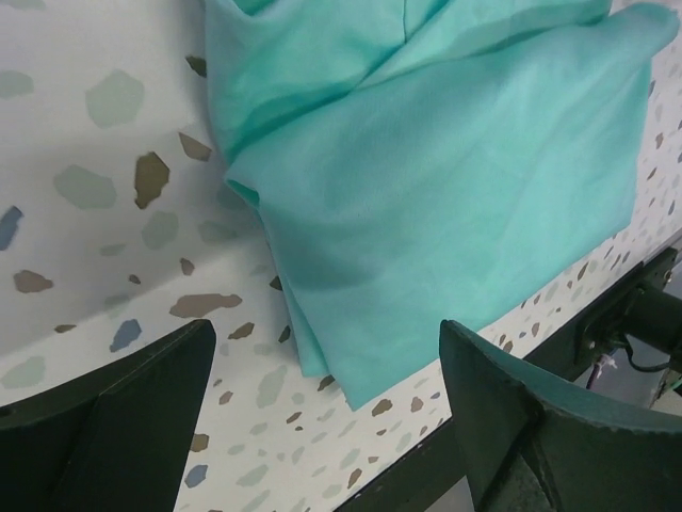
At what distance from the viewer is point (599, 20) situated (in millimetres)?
224

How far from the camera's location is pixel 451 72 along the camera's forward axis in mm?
170

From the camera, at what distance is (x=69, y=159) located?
0.13m

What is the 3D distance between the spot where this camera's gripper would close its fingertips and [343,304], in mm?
35

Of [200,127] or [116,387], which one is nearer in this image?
[116,387]

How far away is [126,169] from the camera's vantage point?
14.3cm

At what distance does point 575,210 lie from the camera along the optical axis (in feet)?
0.79

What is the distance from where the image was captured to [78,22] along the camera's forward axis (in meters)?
0.12

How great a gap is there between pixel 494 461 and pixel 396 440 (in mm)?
262

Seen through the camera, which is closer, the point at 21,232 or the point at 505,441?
the point at 505,441

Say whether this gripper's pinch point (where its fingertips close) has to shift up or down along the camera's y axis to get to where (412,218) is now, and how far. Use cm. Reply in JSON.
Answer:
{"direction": "up", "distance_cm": 4.1}

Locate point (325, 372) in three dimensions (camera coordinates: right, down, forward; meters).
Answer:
(-0.012, 0.060, 0.219)

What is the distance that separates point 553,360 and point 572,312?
0.06 metres

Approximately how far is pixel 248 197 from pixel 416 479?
337 mm

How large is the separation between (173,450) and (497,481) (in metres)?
0.08

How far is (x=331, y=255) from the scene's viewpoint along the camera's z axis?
0.521 ft

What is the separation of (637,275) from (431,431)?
32.7 cm

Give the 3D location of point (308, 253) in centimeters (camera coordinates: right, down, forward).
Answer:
(-1.5, -0.2, 15.7)

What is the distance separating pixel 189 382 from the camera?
0.12m

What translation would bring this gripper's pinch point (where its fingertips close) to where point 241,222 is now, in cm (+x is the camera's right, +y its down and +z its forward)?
(-3.7, -4.0, 2.8)

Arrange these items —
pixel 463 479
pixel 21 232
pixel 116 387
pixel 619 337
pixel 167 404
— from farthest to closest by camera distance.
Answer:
1. pixel 619 337
2. pixel 463 479
3. pixel 21 232
4. pixel 167 404
5. pixel 116 387

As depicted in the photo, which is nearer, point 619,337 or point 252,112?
point 252,112

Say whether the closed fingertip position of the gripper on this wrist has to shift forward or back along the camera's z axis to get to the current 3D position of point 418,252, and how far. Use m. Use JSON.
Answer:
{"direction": "forward", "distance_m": 0.036}

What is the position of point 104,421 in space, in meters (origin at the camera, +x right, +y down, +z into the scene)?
(-0.047, 0.031, 0.080)

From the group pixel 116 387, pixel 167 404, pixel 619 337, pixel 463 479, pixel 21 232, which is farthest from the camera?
pixel 619 337

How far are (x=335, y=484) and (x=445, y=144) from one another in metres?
0.27

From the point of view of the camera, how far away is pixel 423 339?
22.0 cm
